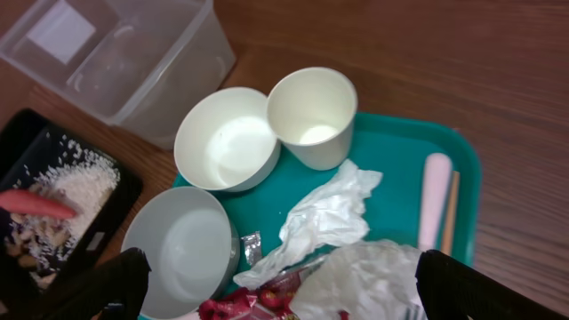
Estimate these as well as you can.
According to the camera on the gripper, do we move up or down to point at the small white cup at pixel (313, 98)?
up

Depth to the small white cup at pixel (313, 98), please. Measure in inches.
10.7 in

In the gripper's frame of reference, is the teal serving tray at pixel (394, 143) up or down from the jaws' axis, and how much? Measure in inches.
down: 1.5 in

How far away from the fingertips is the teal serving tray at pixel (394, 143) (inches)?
9.3 in

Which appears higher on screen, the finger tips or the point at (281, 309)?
the finger tips

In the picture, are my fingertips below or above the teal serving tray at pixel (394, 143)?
below

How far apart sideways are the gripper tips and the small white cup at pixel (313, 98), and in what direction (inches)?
right: 1.1 in

